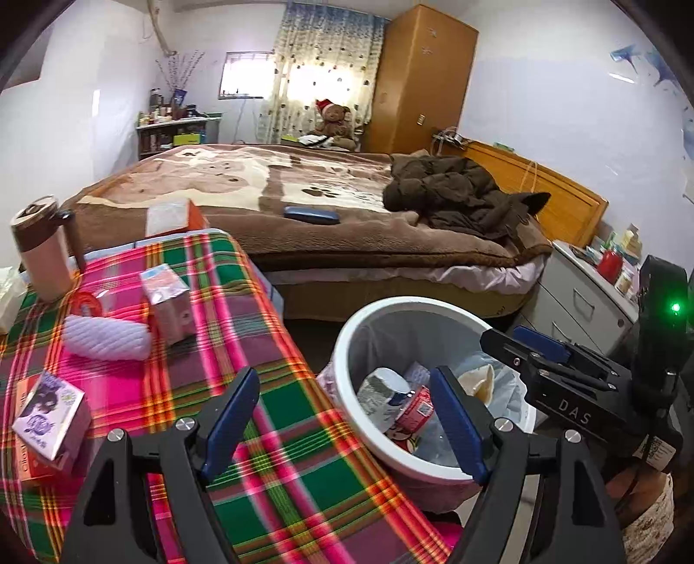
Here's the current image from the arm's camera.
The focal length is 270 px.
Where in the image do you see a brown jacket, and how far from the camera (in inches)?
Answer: (x=456, y=191), 30.9 inches
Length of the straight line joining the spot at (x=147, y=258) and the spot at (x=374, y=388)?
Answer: about 13.9 inches
